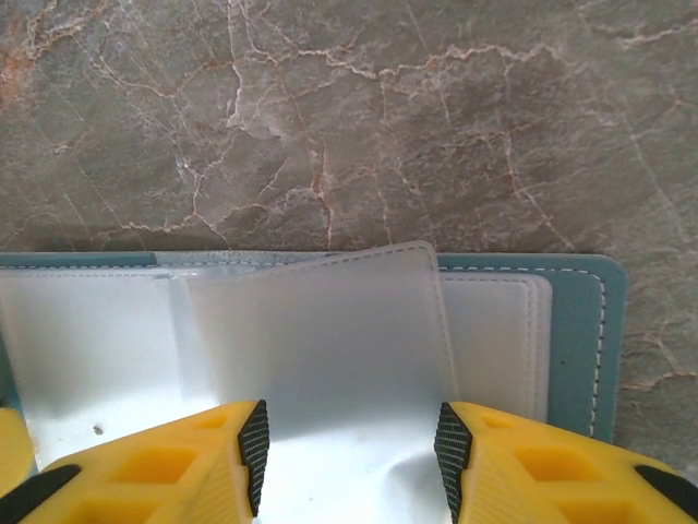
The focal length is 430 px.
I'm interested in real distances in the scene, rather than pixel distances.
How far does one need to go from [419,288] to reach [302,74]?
1.98 inches

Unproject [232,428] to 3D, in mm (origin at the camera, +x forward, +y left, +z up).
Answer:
(75, 21, -30)

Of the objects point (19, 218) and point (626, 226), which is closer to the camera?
point (626, 226)

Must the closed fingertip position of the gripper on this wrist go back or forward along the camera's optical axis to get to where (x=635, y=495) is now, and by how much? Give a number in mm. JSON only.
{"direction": "back", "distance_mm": 38}

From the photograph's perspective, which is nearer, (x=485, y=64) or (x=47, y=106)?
(x=485, y=64)

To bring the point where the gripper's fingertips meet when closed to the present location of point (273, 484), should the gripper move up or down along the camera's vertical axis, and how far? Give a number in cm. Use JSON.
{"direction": "down", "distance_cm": 2.4}

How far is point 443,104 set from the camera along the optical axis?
8.1cm

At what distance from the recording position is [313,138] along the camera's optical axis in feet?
0.294

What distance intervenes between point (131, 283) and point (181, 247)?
17mm

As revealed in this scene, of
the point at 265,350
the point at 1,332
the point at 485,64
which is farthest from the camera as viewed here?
the point at 1,332

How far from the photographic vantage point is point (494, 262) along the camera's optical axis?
0.085m

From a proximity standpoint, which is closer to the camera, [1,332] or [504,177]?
[504,177]

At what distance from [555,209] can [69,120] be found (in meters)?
0.114

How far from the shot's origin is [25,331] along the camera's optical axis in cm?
12.3

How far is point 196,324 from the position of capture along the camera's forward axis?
10.6 centimetres

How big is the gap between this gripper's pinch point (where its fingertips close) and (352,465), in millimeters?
17

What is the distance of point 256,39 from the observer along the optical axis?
0.288 feet

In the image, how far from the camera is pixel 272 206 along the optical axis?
0.315 feet

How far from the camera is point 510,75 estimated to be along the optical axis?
77 millimetres

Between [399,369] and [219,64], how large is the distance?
0.251 feet

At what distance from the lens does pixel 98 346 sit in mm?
116

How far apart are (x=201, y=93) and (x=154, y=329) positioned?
60 mm

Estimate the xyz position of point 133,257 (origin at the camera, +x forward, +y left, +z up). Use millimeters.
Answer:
(108, 56, 0)

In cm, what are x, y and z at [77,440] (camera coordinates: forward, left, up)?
(12.5, 8.2, -5.4)

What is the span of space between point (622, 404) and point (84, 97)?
0.456 feet

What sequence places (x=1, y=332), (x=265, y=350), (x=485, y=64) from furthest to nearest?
(x=1, y=332), (x=265, y=350), (x=485, y=64)

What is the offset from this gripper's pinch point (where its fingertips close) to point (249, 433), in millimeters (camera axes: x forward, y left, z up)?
(-14, 20, 3)
